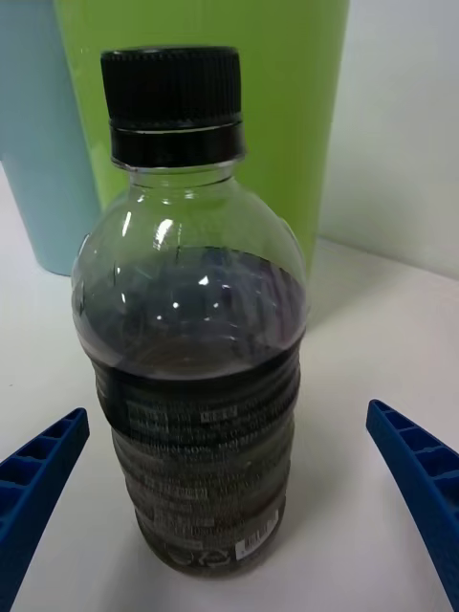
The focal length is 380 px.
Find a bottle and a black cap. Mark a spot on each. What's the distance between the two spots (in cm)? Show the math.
Bottle: pixel (191, 317), depth ~ 8.6 cm
Black cap: pixel (153, 107), depth ~ 7.5 cm
Offset in the image plane ~ 4.3 cm
Depth offset = 8.6 - 7.5 = 1.1 cm
Total distance = sqrt(offset in the image plane**2 + depth offset**2) = sqrt(4.3**2 + 1.1**2) = 4.4 cm
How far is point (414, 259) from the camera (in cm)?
37.6
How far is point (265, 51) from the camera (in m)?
0.16
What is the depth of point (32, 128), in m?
0.29
